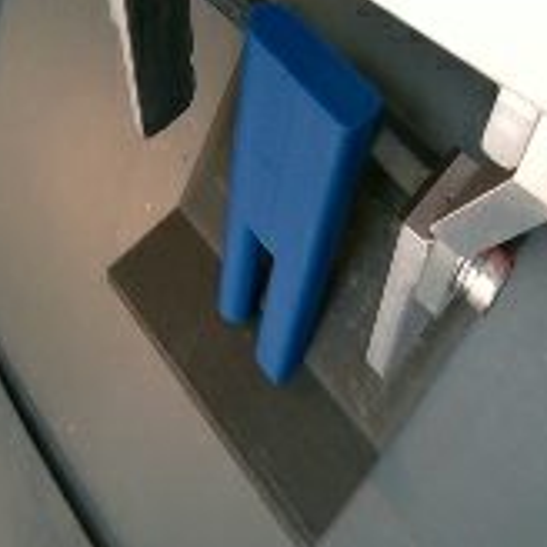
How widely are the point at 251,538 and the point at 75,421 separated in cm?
12.1

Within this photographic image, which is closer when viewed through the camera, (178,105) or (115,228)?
(178,105)

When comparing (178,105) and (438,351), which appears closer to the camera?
(178,105)

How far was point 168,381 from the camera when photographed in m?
0.254

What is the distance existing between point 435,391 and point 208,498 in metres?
0.116

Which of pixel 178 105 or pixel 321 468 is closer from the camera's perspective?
pixel 178 105

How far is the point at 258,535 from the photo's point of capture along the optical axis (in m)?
0.234

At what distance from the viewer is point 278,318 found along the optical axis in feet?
0.592

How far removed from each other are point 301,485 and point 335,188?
0.301ft

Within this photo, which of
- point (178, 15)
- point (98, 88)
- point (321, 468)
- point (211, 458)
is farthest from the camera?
point (98, 88)

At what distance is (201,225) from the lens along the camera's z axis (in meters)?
0.230

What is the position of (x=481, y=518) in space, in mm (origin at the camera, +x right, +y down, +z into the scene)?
(75, 66, 188)

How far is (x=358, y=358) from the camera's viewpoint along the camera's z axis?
0.199m

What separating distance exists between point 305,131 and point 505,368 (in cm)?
10.0

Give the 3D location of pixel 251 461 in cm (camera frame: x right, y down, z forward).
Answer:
(-0.8, 5.3, 19.1)

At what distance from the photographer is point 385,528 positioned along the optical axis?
0.205 meters

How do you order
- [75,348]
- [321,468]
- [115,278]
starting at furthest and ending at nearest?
[75,348] → [115,278] → [321,468]

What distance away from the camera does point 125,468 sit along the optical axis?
272 millimetres

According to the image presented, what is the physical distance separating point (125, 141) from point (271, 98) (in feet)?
0.463

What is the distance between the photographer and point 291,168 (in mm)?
143

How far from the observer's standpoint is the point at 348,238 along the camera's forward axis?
0.198 m

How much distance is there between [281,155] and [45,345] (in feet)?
0.701

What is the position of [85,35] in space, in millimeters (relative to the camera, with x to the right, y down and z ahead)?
(-97, -92, 266)
